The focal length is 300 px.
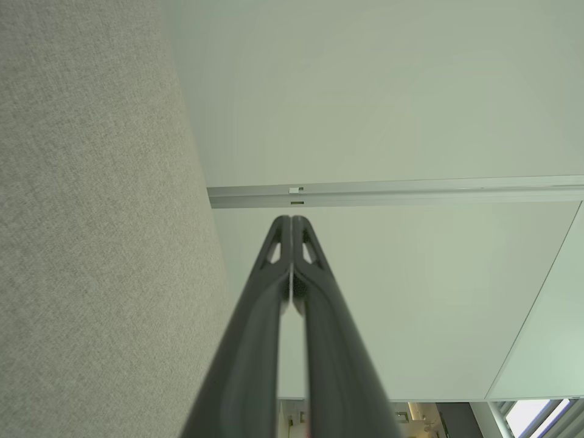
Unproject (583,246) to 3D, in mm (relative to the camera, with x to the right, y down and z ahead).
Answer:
(798, 76, 814)

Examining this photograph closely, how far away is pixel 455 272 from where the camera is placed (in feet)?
2.934

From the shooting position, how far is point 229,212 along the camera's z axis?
0.799m

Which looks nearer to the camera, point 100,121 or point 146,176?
point 100,121

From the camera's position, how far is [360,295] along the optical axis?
0.955 metres

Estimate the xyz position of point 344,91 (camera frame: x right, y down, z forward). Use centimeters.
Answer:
(11.1, -27.0, 62.0)

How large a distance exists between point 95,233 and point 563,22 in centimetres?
81.2

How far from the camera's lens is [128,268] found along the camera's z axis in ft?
0.742

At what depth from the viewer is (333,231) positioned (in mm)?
823

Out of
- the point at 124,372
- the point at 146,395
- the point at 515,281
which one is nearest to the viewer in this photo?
the point at 124,372

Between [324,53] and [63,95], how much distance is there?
1.739 ft

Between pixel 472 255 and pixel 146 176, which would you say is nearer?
pixel 146 176

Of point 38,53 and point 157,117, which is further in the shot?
point 157,117

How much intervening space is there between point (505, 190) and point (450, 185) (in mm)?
132

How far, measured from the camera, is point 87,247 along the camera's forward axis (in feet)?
0.606

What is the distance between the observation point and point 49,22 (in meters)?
0.153

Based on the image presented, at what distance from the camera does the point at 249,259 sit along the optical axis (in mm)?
877

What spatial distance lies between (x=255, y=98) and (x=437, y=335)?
98.7cm

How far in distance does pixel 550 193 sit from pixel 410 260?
1.199 ft

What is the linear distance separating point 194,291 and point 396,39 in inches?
22.89

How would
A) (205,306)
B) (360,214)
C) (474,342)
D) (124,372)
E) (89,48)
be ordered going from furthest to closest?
(474,342), (360,214), (205,306), (124,372), (89,48)

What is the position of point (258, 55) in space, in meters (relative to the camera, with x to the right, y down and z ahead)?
(-0.067, -0.333, 0.584)

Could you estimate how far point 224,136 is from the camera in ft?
2.223
